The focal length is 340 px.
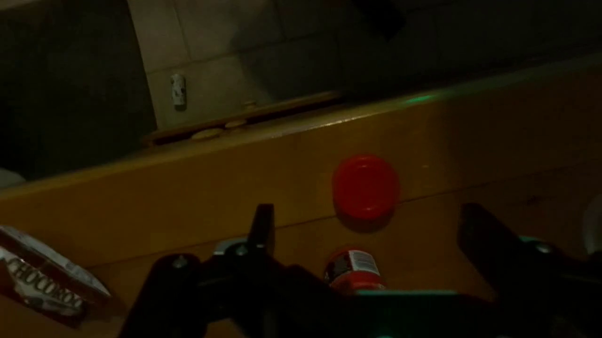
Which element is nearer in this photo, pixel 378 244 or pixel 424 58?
pixel 378 244

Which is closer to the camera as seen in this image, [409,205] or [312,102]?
[409,205]

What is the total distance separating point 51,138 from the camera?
120.1 centimetres

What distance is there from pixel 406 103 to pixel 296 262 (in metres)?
0.172

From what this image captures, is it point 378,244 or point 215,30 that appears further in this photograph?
point 215,30

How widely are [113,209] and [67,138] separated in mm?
1120

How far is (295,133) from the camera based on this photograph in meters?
0.286

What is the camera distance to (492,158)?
0.960ft

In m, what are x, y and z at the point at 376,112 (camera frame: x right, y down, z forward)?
(0.060, -0.048, 0.283)

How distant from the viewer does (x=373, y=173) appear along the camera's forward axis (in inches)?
11.06

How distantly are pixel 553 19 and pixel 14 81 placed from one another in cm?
179.5

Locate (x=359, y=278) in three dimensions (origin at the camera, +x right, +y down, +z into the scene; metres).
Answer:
(0.042, 0.080, 0.257)

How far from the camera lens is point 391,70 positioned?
1.173 m

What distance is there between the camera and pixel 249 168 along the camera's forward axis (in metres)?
0.294

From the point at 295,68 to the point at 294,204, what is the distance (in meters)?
0.950

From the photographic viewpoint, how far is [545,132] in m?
0.287

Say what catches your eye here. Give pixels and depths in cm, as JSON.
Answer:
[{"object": "bottle", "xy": [353, 271], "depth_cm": 26.8}, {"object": "snack wrapper", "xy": [47, 277], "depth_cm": 27.3}]

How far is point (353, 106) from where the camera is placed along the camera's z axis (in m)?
0.300
